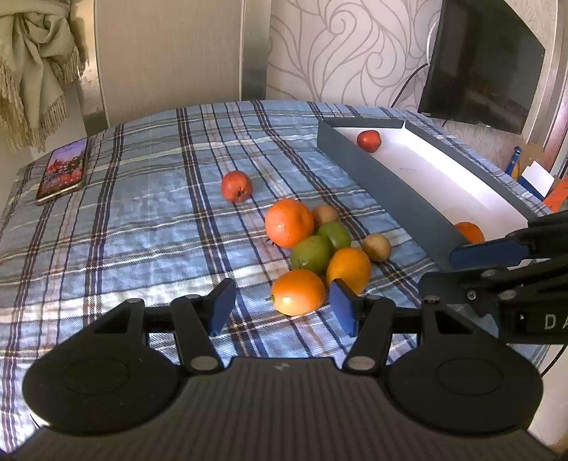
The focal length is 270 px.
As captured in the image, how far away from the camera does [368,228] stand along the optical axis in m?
0.24

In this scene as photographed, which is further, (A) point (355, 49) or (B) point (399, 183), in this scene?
(A) point (355, 49)

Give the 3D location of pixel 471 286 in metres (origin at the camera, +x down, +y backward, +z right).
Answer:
(0.030, -0.099, 0.088)

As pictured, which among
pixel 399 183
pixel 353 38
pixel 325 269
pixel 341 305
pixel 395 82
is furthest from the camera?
pixel 395 82

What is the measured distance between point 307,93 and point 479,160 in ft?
1.41

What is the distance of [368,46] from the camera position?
0.55 m

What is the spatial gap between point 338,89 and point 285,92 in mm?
143

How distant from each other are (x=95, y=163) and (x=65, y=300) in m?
0.23

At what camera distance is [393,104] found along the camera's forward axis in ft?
2.14

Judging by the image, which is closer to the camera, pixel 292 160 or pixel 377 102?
pixel 292 160

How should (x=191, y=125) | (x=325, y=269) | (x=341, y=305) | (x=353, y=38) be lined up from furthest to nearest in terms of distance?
(x=353, y=38), (x=191, y=125), (x=325, y=269), (x=341, y=305)

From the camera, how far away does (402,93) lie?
2.211 ft

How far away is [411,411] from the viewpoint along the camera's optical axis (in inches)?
1.54

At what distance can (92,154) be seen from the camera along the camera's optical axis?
315 millimetres

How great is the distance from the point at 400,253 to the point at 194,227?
18.3cm

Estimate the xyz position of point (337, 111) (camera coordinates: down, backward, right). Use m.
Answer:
(-0.211, -0.465, 0.103)

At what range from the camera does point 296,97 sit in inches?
23.67

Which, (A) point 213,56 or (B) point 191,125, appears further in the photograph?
(A) point 213,56

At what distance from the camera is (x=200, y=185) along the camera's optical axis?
27.1 cm

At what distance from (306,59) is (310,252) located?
53.8 centimetres

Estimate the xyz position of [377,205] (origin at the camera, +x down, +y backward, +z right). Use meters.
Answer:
(-0.019, -0.268, 0.100)

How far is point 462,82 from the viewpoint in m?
0.60

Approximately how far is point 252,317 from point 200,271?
54 millimetres
